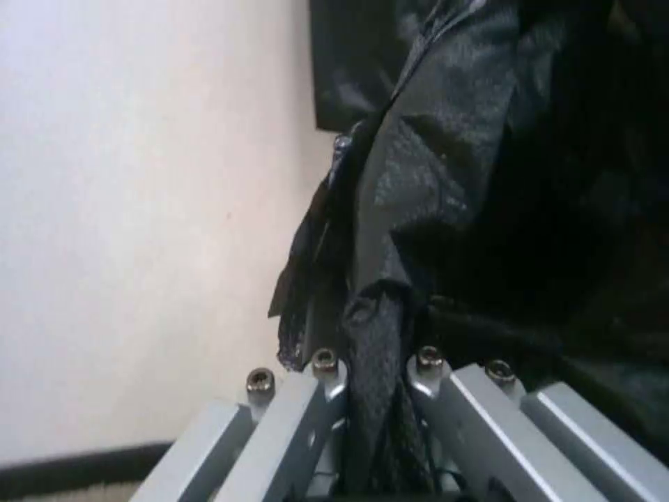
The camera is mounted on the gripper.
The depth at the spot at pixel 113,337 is 0.449 m.
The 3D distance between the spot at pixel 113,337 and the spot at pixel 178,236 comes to 0.145 m.
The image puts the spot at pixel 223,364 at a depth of 0.497 m.
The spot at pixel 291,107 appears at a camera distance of 0.386 m.
